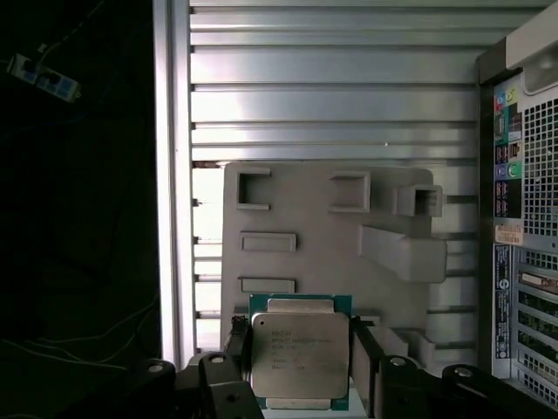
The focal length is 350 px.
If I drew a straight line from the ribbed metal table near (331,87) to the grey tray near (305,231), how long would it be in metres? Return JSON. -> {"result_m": 0.153}
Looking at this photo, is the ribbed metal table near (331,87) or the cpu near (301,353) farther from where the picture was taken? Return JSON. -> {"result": "ribbed metal table"}
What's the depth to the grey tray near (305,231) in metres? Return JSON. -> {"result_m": 0.358}
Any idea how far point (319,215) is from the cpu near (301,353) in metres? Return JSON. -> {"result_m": 0.221}
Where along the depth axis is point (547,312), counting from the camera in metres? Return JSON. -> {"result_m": 0.308}
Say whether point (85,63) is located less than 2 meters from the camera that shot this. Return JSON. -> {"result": true}
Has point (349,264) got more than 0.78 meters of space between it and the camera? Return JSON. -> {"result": false}
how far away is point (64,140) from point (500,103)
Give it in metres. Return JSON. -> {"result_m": 1.260}
